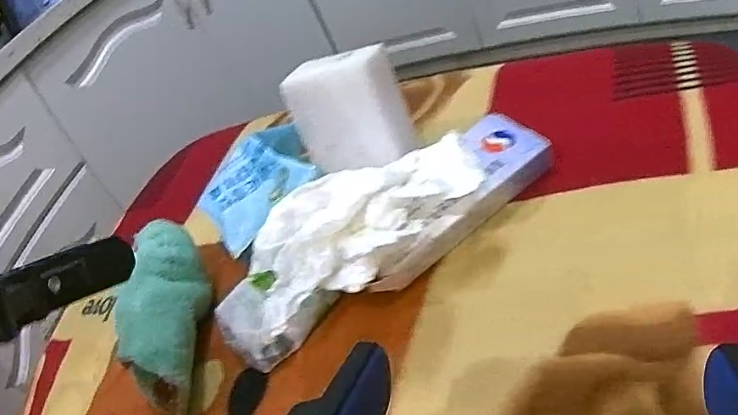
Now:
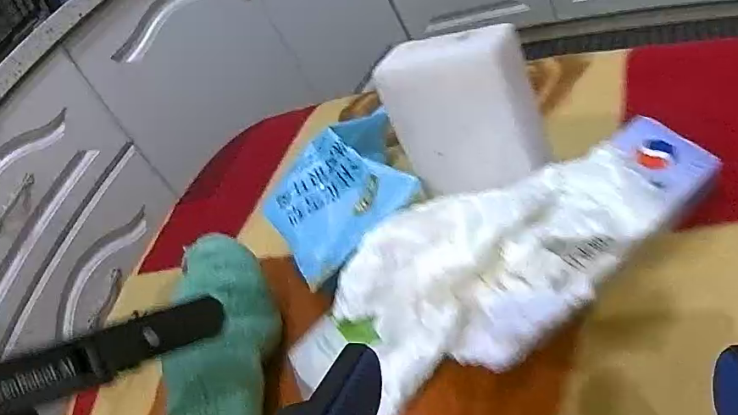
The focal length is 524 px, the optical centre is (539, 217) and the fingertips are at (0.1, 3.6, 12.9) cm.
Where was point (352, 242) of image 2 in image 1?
[264, 217]
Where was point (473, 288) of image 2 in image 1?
[345, 240]
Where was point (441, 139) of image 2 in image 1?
[330, 135]
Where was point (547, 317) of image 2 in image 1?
[401, 259]
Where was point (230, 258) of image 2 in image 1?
[172, 238]
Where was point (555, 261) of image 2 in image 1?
[406, 216]
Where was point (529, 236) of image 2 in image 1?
[387, 199]
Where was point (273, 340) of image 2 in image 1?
[205, 304]
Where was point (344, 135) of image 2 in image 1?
[264, 139]
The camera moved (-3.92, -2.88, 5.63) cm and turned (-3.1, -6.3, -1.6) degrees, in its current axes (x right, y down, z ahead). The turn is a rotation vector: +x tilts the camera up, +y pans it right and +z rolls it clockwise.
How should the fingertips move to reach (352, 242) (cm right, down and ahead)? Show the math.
In image 1: (264, 217)
Lens distortion: significant, but it mostly cancels in the depth
Corrected for the turn = (264, 217) rotated by (3.1, 6.3, 1.6) degrees = (334, 183)
Shift in y = 183 - 242 = -59 px
Pixels from centre = 183 - 217 = -34 px
Depth = (focal length × move down - pixels from centre × move ahead) / shift = (524 × (-2.88) - (-34) × 5.63) / (-59) = (-1509.12 - (-191.42)) / (-59) = -1317.7 / (-59) = 22.3 cm
Right of the camera ≈ -8.4 cm
Down from the camera ≈ 1.1 cm
Offset = (right, down, depth) - fingertips = (-8.4, 1.1, 22.3) - (0.1, 3.6, 12.9) = (-8.5, -2.5, 9.4) cm
Between the fingers? no
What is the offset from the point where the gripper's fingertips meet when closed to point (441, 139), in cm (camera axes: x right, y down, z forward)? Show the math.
In image 1: (330, 135)
Lens distortion: too large to triangulate
Estimated depth ≈ 21.1 cm
Right of the camera = (x - centre x) × depth / focal length = (441 - 539) × 21.1 / 524 = -3.9 cm
Down from the camera = (y - centre y) × depth / focal length = (139 - 217) × 21.1 / 524 = -3.1 cm
Offset = (right, down, depth) - fingertips = (-3.9, -3.1, 21.1) - (0.1, 3.6, 12.9) = (-4.0, -6.7, 8.2) cm
Between the fingers? no
